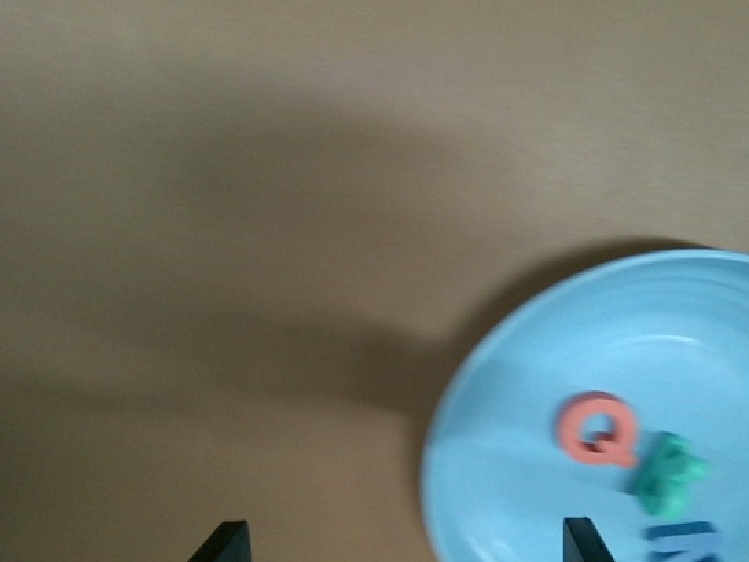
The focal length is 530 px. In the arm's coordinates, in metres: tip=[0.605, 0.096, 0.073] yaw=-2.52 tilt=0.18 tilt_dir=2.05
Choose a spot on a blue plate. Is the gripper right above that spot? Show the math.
Blue plate: at (734, 353)
Where the gripper would land: (420, 418)
Error right in the picture ≈ 0.133 m
Error up in the picture ≈ 0.030 m
Picture right, in the arm's axes = (cos(yaw), sin(yaw)) = (cos(-2.52), sin(-2.52)) = (-0.813, -0.582)
Picture up, in the arm's axes = (-sin(yaw), cos(yaw)) = (0.582, -0.813)
Move = error right × picture right + error up × picture up = 0.133 × (-0.813, -0.582) + 0.030 × (0.582, -0.813) = (-0.091, -0.102) m
Goal = tip + move = (0.605, 0.096) + (-0.091, -0.102) = (0.514, -0.006) m
Distance to move = √((-0.091)² + (-0.102)²) = 0.137 m
Lined up (within 0.02 m)? 0.137 ≥ 0.02, so no
